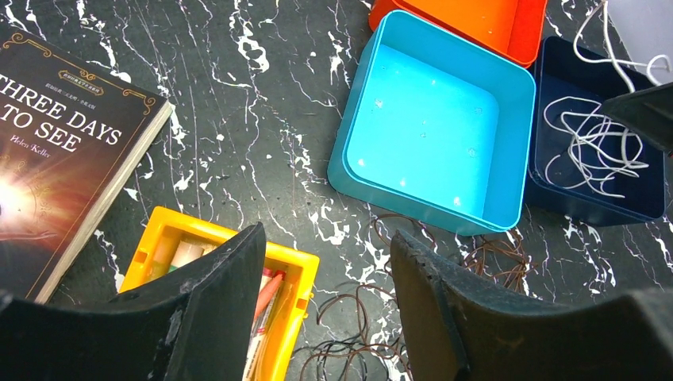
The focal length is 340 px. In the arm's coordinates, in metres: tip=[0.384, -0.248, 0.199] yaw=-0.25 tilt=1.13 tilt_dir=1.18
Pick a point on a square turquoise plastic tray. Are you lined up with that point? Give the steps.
Square turquoise plastic tray: at (428, 160)
Going straight down, the gripper lands at: (287, 250)
Offset right in the picture ~ 0.164 m
Offset up in the picture ~ 0.105 m
Picture right, in the arm's axes = (cos(yaw), sin(yaw)) = (cos(-0.25), sin(-0.25)) = (0.969, -0.247)
Picture up, in the arm's axes = (-sin(yaw), cos(yaw)) = (0.247, 0.969)
Move = offset right * picture right + offset up * picture up = 0.164 * (0.969, -0.247) + 0.105 * (0.247, 0.969) = (0.185, 0.061) m
Goal = tip + move = (0.384, -0.248) + (0.185, 0.061) = (0.569, -0.187) m
Distance to move = sqrt(0.185**2 + 0.061**2) = 0.195 m
Lined up (within 0.02 m)? 0.195 >= 0.02, so no
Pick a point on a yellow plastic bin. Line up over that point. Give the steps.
Yellow plastic bin: at (174, 226)
Going straight down, the gripper lands at: (287, 250)
Offset right in the picture ~ -0.077 m
Offset up in the picture ~ 0.014 m
Picture right, in the arm's axes = (cos(yaw), sin(yaw)) = (cos(-0.25), sin(-0.25)) = (0.969, -0.247)
Picture up, in the arm's axes = (-sin(yaw), cos(yaw)) = (0.247, 0.969)
Move = offset right * picture right + offset up * picture up = -0.077 * (0.969, -0.247) + 0.014 * (0.247, 0.969) = (-0.071, 0.033) m
Goal = tip + move = (0.384, -0.248) + (-0.071, 0.033) = (0.313, -0.215) m
Distance to move = sqrt((-0.071)**2 + 0.033**2) = 0.078 m
Already lined up (within 0.02 m)? 0.078 >= 0.02, so no
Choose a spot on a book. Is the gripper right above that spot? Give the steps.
Book: at (82, 121)
Going straight down, the gripper lands at: (287, 250)
Offset right in the picture ~ -0.167 m
Offset up in the picture ~ 0.108 m
Picture right, in the arm's axes = (cos(yaw), sin(yaw)) = (cos(-0.25), sin(-0.25)) = (0.969, -0.247)
Picture up, in the arm's axes = (-sin(yaw), cos(yaw)) = (0.247, 0.969)
Move = offset right * picture right + offset up * picture up = -0.167 * (0.969, -0.247) + 0.108 * (0.247, 0.969) = (-0.135, 0.146) m
Goal = tip + move = (0.384, -0.248) + (-0.135, 0.146) = (0.249, -0.102) m
Distance to move = sqrt((-0.135)**2 + 0.146**2) = 0.199 m
Lined up (within 0.02 m)? 0.199 >= 0.02, so no
